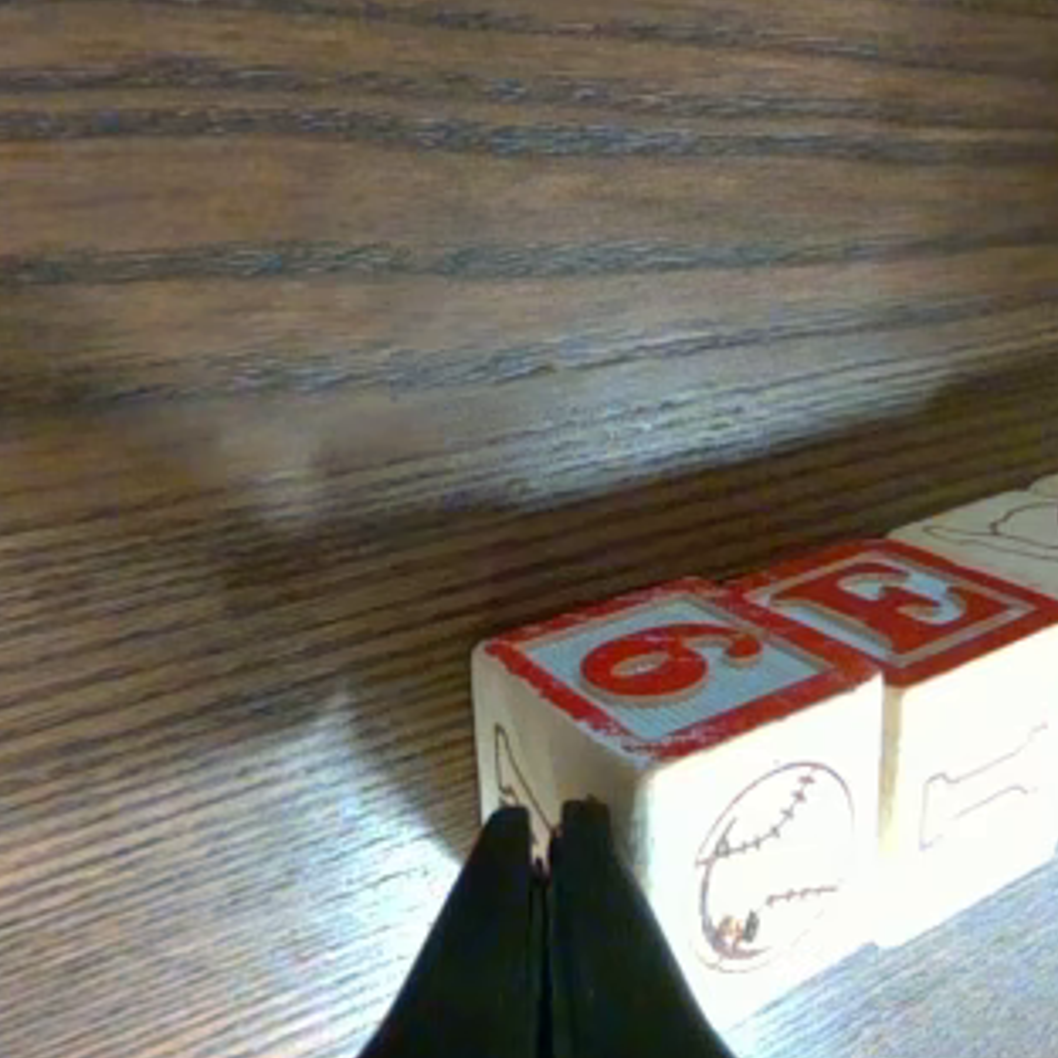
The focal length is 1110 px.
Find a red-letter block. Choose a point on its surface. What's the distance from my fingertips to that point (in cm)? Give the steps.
Where the fingertips would meet: at (544, 863), depth ≈ 9.5 cm
Red-letter block: at (676, 707), depth ≈ 9.9 cm
Forward = object depth − fingertip depth = 9.9 − 9.5 = 0.4 cm
Right of the fingertips ≈ 1.2 cm
Down from the fingertips ≈ -1.3 cm
Distance = √(forward² + right² + down²) = √(0.4² + 1.2² + (-1.3)²) = 1.8 cm
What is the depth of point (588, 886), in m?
0.077
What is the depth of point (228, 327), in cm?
9.3
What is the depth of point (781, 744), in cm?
9.7
